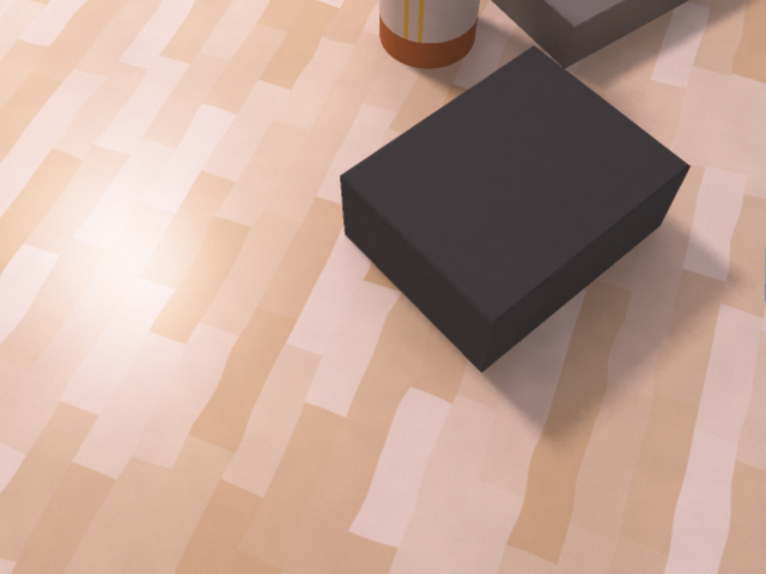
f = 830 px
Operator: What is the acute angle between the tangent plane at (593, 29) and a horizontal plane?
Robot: Approx. 90 degrees
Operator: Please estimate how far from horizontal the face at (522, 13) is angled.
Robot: Approx. 90 degrees
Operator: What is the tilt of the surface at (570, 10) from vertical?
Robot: Approx. 90 degrees
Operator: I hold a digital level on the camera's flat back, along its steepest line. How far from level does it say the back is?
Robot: Approx. 29 degrees
